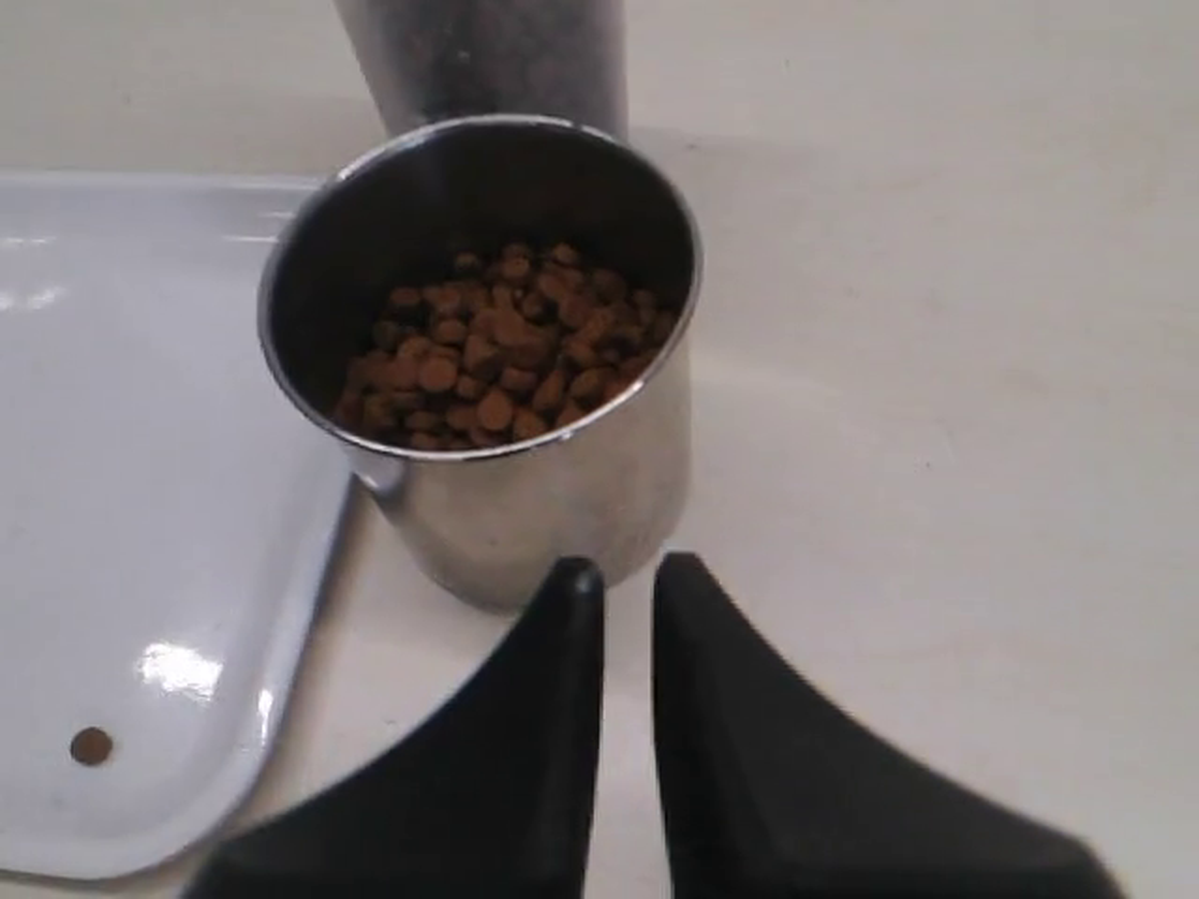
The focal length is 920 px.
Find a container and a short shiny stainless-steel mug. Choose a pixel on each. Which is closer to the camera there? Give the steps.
Container: at (439, 60), depth ≈ 21.6 cm
Short shiny stainless-steel mug: at (484, 519), depth ≈ 17.7 cm
Comparison: 17.7 < 21.6
Answer: short shiny stainless-steel mug
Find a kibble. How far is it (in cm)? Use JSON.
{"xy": [497, 354], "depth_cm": 19.5}
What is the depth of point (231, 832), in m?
0.200
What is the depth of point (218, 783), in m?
0.200
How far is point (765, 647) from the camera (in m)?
0.092
